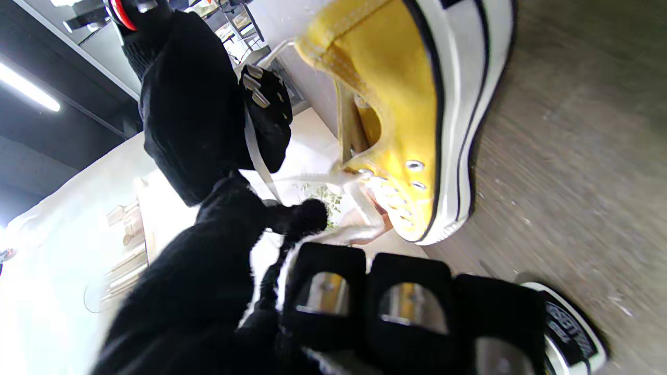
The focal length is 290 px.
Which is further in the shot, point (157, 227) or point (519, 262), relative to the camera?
point (157, 227)

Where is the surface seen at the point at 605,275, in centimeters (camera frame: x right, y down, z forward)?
(12.3, 3.2, 12.2)

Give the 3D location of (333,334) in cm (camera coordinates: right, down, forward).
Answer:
(0.3, 4.0, 8.5)

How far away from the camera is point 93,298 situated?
69.1 centimetres

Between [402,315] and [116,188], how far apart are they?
38.36 inches

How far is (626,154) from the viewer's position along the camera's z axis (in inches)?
3.27

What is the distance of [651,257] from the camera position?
94mm

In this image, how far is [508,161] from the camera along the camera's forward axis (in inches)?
5.52

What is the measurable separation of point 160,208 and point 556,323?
0.811 m

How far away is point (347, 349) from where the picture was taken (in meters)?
0.084

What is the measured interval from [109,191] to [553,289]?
1.014m

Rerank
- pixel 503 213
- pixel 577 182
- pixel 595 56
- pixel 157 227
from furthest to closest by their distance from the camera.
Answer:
1. pixel 157 227
2. pixel 503 213
3. pixel 577 182
4. pixel 595 56

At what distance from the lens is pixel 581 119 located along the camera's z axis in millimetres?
91

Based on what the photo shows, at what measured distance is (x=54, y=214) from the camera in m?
0.872

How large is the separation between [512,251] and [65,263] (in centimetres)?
102.4

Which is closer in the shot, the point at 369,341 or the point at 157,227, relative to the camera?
the point at 369,341

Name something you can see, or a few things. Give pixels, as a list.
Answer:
- ceiling strip light [28,88]

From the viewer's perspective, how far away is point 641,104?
72 mm
